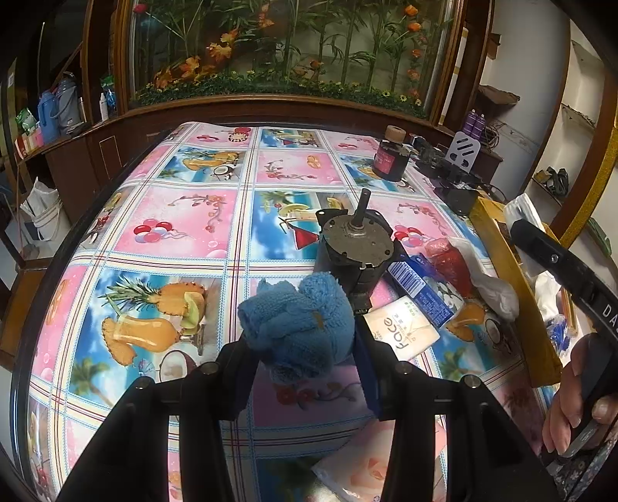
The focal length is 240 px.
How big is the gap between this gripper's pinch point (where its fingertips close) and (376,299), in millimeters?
98

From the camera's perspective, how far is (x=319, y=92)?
3.364ft

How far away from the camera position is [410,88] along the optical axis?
3.445 feet

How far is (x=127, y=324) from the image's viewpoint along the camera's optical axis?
0.479 ft

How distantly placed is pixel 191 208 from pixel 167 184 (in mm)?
75

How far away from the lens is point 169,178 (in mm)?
287

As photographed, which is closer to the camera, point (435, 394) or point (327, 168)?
point (435, 394)

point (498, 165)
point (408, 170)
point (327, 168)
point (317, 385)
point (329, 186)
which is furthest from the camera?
point (498, 165)

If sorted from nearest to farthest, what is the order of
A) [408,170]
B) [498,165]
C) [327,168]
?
[327,168] < [408,170] < [498,165]

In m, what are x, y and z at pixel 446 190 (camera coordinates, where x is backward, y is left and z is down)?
(-0.376, -0.260, -0.129)

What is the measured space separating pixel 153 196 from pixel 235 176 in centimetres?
12.2

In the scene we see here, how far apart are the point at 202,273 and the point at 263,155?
273 mm

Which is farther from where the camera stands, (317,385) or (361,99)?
(361,99)

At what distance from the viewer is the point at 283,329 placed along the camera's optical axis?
8.8cm

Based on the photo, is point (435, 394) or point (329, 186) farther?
point (329, 186)

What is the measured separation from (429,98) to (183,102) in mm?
1406

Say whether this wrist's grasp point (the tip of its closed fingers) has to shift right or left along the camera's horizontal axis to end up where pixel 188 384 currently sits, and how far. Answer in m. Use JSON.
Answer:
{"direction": "left", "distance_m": 0.041}

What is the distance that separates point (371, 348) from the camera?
0.09 meters

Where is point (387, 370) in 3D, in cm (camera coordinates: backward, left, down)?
(-7.6, -2.9, 4.0)

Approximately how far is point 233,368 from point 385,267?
0.428 feet

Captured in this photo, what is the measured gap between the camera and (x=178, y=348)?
14.9cm

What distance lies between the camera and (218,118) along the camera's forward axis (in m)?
0.98

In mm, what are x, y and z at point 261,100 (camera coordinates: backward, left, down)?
(-965, 227, -783)

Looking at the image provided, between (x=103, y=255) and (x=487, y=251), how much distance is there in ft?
1.62

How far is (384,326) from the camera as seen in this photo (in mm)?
166

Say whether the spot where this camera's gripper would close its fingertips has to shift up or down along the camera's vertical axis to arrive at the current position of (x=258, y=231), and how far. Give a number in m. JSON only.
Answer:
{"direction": "up", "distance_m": 0.064}

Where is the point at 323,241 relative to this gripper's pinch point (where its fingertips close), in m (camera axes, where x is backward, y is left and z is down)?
(-0.042, -0.012, -0.048)
